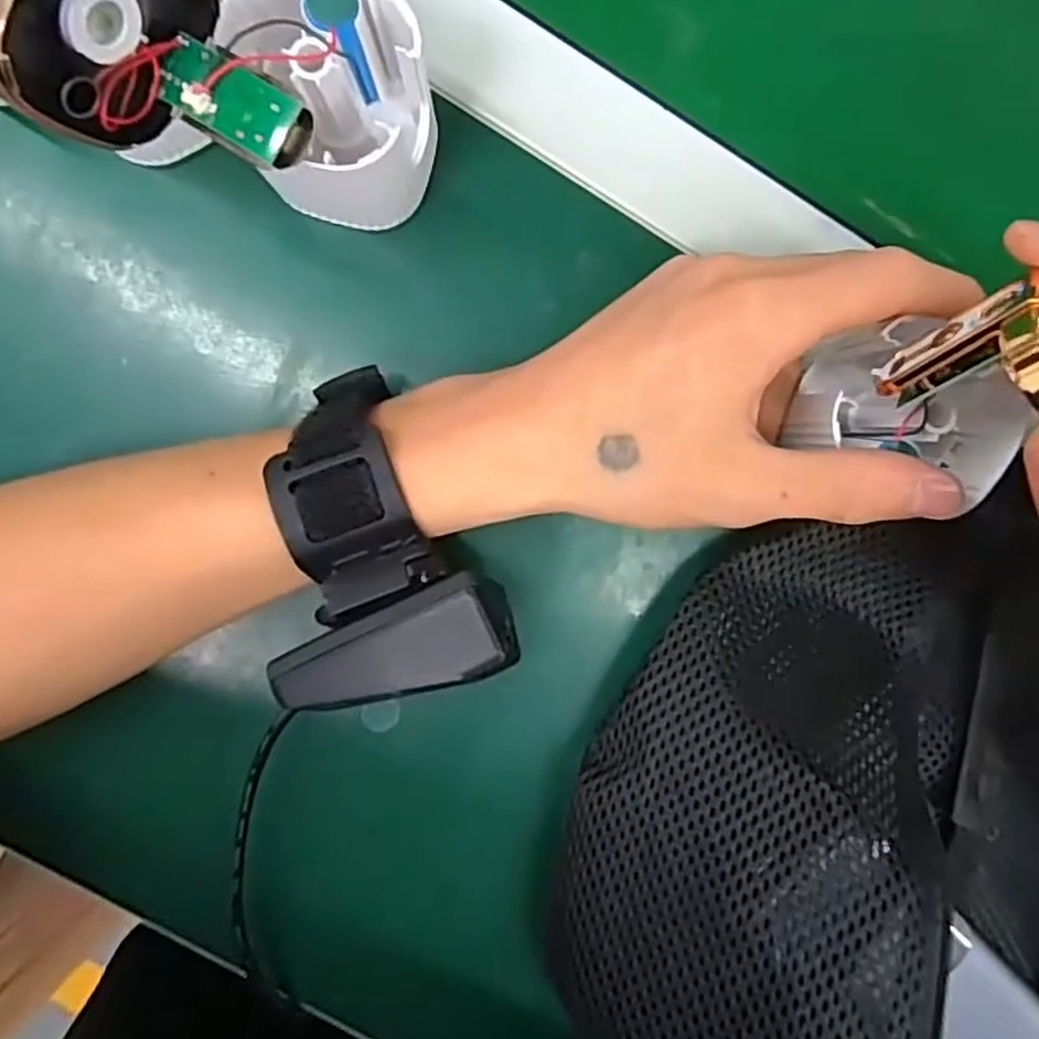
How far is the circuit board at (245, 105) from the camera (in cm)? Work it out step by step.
Opposite edges: (164, 59), (305, 149)
Actual span ≈ 4.3 cm
Span in pixels = √((305 − 164)² + (149 − 59)²) = 167 px
Focal length ≈ 760 px
Depth = focal length × actual span / span in pixels = 760 × 4.3 / 167 = 19.6 cm
